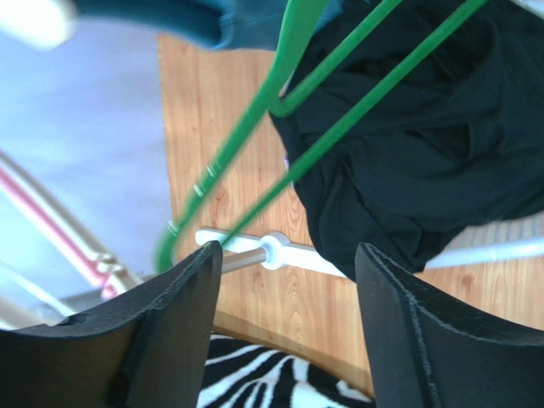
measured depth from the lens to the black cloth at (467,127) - 11.8 in.
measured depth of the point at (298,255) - 22.4 in.
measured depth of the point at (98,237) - 27.2 in.
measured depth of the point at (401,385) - 3.6 in.
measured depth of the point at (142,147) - 29.4 in.
